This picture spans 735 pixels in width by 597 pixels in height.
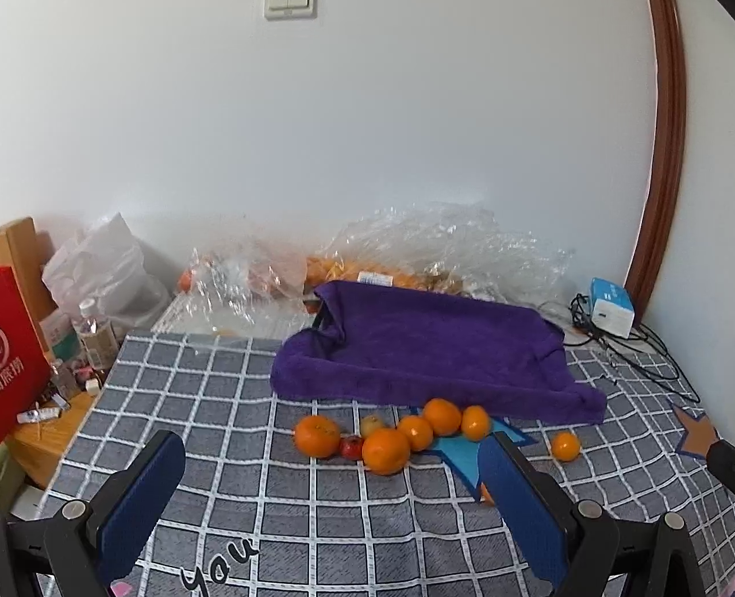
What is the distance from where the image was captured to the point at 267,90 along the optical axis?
524 mm

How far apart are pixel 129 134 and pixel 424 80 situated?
563mm

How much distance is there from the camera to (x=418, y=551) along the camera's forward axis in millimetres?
211

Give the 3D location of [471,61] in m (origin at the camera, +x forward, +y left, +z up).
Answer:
(0.510, -0.195, 0.426)

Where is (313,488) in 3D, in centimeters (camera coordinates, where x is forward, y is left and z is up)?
(26.2, 4.3, -15.9)

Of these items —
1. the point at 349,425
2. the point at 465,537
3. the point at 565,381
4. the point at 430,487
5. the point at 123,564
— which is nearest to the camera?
the point at 123,564

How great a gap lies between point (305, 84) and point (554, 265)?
0.540 m

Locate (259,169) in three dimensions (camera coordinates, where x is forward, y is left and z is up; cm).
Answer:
(58.8, 18.9, 23.6)

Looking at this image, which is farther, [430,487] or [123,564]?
[430,487]

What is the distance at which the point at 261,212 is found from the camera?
0.622m

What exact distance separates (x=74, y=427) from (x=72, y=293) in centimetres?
24.8

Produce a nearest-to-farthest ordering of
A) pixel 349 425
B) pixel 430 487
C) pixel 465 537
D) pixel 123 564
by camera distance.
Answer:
pixel 123 564 → pixel 465 537 → pixel 430 487 → pixel 349 425

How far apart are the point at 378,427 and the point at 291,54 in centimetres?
59.1

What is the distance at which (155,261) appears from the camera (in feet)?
2.126

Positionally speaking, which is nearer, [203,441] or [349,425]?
[203,441]

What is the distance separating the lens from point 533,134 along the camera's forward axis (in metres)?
0.568

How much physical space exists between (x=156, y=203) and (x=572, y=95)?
853 millimetres

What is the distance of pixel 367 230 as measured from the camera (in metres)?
0.582

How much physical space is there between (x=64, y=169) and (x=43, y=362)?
0.431 m

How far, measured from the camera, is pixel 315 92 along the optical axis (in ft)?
1.746

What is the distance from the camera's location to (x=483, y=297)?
0.554m

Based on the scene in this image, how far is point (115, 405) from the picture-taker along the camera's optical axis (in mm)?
298

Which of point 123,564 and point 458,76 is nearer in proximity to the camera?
point 123,564
